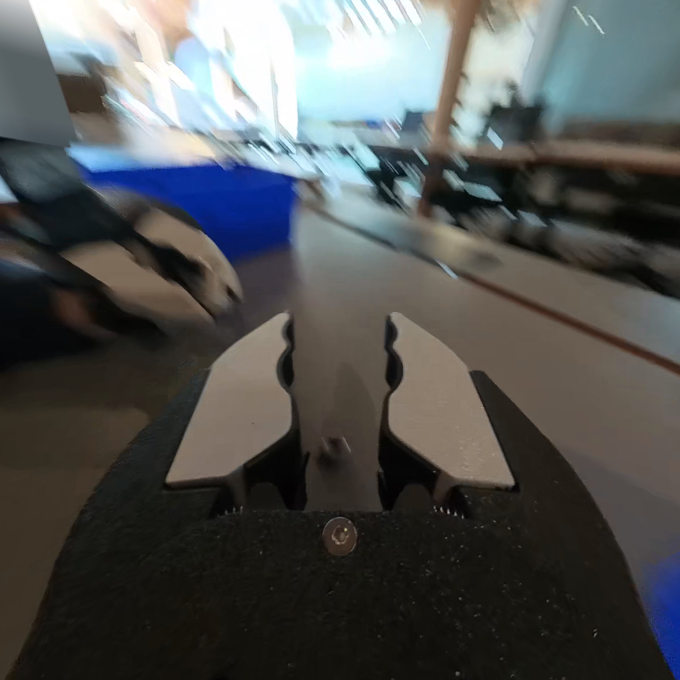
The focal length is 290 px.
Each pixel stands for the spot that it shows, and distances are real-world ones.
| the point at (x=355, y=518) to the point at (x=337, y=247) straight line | 0.44 m |
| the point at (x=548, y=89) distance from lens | 2.85 m |
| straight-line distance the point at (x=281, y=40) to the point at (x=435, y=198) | 3.81 m |
